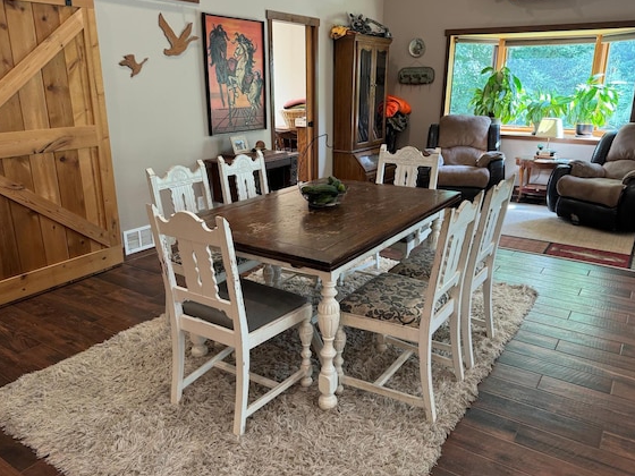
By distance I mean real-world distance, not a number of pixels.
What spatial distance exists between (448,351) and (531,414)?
51 centimetres

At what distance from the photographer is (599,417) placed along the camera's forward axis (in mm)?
2165

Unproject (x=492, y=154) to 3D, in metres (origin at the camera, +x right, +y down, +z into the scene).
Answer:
(1.98, -0.94, 5.64)

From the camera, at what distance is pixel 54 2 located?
3218mm

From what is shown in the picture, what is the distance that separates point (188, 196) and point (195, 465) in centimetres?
153

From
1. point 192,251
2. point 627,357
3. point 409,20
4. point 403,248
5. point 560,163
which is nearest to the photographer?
point 192,251

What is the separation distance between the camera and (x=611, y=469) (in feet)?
6.16

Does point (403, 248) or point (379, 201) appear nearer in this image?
point (379, 201)

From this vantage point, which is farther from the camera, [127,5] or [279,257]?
[127,5]

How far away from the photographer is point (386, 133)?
6.88 metres

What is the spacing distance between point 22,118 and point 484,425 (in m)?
3.20

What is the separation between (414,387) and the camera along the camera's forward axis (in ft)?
7.71

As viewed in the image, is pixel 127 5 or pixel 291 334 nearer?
pixel 291 334

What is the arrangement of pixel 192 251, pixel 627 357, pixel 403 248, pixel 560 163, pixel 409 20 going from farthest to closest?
pixel 409 20 → pixel 560 163 → pixel 403 248 → pixel 627 357 → pixel 192 251

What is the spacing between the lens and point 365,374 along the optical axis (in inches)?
96.8

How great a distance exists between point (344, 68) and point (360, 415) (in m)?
4.81

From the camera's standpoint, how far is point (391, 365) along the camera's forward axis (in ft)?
7.88

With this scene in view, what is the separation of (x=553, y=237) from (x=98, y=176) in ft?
13.1

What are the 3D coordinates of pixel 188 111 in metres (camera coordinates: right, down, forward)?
(-1.15, -1.13, 4.46)

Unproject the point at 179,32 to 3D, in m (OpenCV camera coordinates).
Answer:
(-1.16, -1.74, 4.22)

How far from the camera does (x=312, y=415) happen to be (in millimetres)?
2153

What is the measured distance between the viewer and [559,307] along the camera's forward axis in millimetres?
3214

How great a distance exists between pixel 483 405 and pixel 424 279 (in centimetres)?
65
